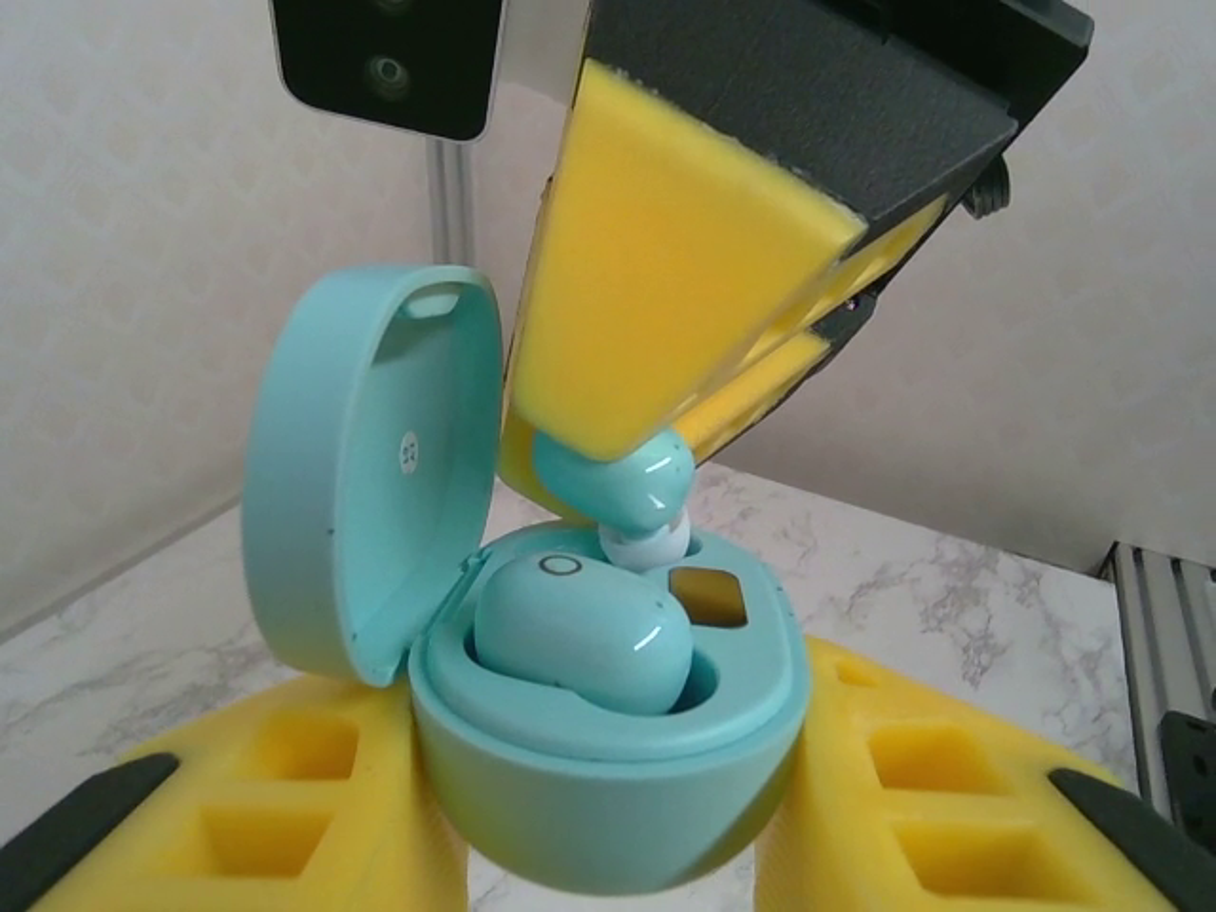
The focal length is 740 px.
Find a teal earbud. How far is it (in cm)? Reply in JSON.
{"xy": [580, 626], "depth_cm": 6.4}
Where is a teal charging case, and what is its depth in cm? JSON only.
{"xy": [377, 413], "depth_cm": 7.1}
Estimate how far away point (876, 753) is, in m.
0.065
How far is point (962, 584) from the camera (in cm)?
61.3
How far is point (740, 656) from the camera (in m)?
0.069
